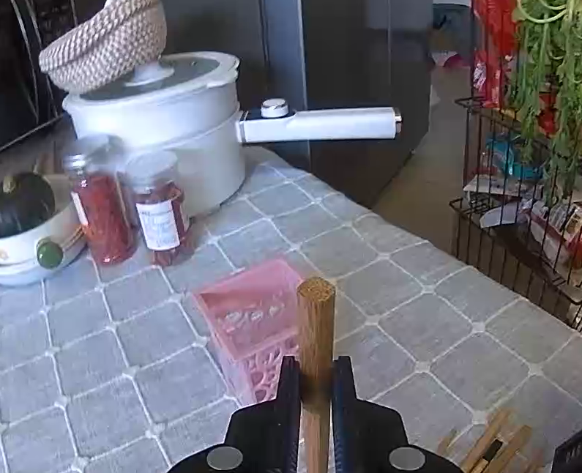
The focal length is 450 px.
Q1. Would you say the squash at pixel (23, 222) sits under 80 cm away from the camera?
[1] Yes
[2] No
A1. 1

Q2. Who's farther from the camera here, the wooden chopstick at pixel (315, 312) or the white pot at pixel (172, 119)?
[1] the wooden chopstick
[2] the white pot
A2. 2

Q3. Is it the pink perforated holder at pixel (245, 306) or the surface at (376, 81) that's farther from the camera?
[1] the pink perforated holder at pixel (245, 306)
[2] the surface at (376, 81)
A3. 2

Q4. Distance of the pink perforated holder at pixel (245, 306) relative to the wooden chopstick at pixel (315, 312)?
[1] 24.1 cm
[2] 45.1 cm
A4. 1

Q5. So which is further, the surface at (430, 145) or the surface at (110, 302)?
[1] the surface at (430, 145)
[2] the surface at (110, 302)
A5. 1

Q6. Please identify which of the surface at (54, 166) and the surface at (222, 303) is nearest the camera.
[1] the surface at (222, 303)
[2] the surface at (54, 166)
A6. 1

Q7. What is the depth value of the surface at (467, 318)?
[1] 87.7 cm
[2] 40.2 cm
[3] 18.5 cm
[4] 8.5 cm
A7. 2

